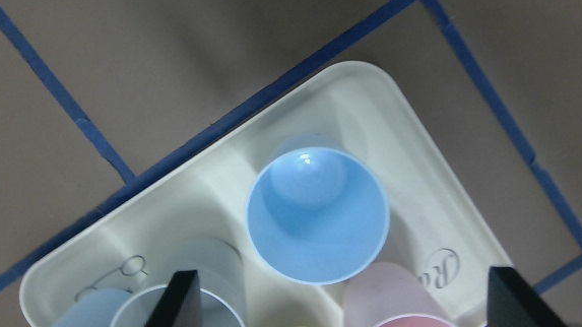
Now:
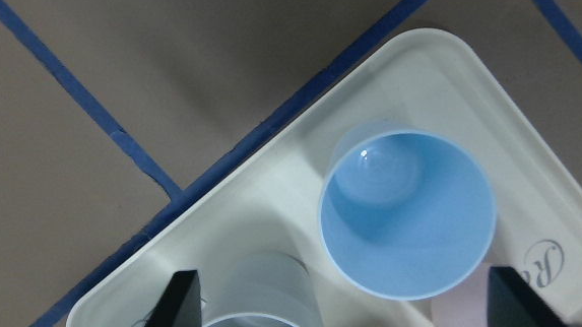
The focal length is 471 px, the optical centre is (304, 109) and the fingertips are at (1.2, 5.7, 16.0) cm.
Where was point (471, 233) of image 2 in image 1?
[369, 236]
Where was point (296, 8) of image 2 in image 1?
[251, 30]
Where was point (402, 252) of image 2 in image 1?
[316, 246]
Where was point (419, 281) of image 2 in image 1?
[325, 271]
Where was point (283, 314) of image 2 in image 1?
[215, 291]
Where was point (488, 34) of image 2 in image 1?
[410, 71]
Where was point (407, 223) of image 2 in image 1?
[326, 224]
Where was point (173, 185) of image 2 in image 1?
[128, 171]
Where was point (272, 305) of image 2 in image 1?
[206, 282]
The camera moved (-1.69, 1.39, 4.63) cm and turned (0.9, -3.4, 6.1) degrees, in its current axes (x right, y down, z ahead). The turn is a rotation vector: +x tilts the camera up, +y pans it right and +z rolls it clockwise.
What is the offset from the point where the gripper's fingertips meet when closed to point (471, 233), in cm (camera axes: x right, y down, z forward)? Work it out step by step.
In image 1: (369, 236)
Lens distortion: small
Without the rotation = (369, 236) rotated by (-0.9, 3.4, -6.1) degrees = (412, 236)
Disparity in x = 412 - 471 = -59 px
Pixels from centre = 412 - 304 = 108 px
Depth = (focal length * move right - pixels from centre * move ahead) / disparity = (471 * (-1.69) - 108 * 4.63) / (-59) = (-795.99 - 500.04) / (-59) = -1296.03 / (-59) = 22.0 cm
Right of the camera = (x - centre x) * depth / focal length = (471 - 304) * 22.0 / 471 = 7.8 cm
Down from the camera = (y - centre y) * depth / focal length = (233 - 109) * 22.0 / 471 = 5.8 cm
Offset = (right, down, depth) - fingertips = (7.8, 5.8, 22.0) - (1.2, 5.7, 16.0) = (6.6, 0.1, 6.0) cm
Between the fingers? no
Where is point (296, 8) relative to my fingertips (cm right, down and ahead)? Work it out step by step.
In image 1: (251, 30)
Lens distortion: small
Without the rotation = (251, 30) rotated by (-0.9, 3.4, -6.1) degrees = (272, 43)
Disparity in y = 43 - 8 = 35 px
Pixels from centre = 43 - 109 = -66 px
Depth = (focal length * move down - pixels from centre * move ahead) / disparity = (471 * 1.39 - (-66) * 4.63) / 35 = (654.69 - (-305.58)) / 35 = 960.27 / 35 = 27.4 cm
Right of the camera = (x - centre x) * depth / focal length = (296 - 304) * 27.4 / 471 = -0.5 cm
Down from the camera = (y - centre y) * depth / focal length = (8 - 109) * 27.4 / 471 = -5.9 cm
Offset = (right, down, depth) - fingertips = (-0.5, -5.9, 27.4) - (1.2, 5.7, 16.0) = (-1.7, -11.6, 11.4) cm
Between the fingers? no
